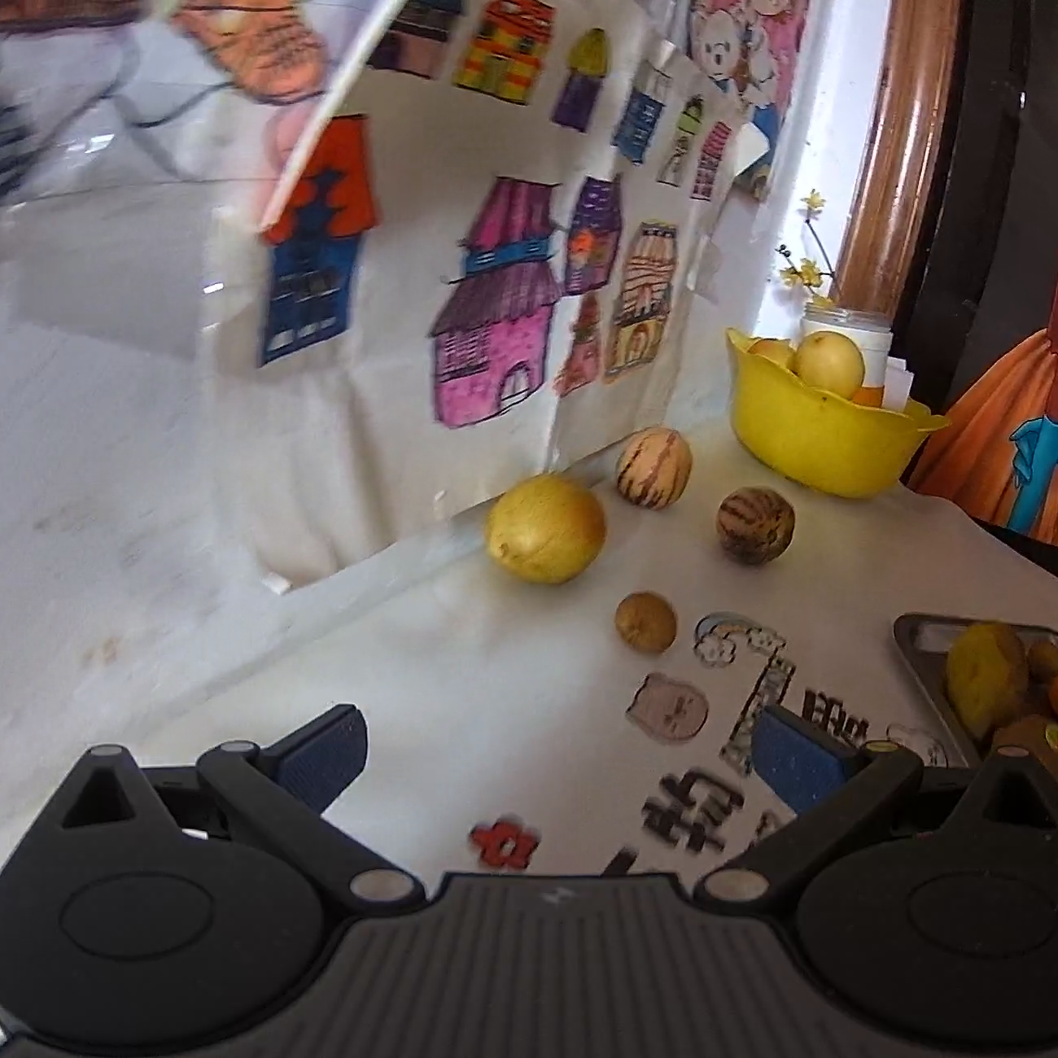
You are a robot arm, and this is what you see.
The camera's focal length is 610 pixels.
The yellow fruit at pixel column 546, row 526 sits 27.3 cm from the camera.
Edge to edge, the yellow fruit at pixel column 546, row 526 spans 5.3 cm.
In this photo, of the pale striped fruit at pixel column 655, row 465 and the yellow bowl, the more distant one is the yellow bowl.
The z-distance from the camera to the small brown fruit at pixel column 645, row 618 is 26.4 cm.
